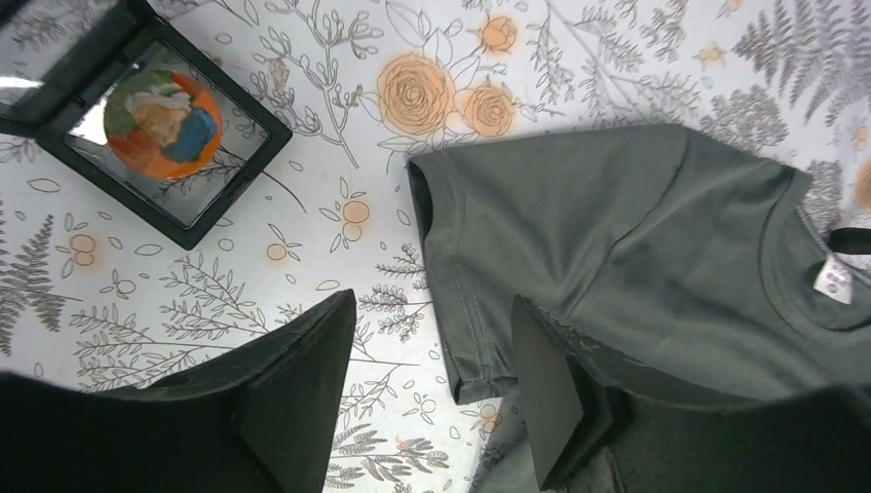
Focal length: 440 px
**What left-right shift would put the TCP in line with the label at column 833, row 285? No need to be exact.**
right 30 cm

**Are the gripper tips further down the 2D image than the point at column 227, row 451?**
no

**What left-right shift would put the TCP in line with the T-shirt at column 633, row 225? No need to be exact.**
right 12 cm

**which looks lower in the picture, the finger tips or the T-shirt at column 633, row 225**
the finger tips

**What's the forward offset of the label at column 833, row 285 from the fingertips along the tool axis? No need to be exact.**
11 cm

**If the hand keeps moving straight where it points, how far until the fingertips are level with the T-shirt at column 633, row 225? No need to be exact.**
10 cm

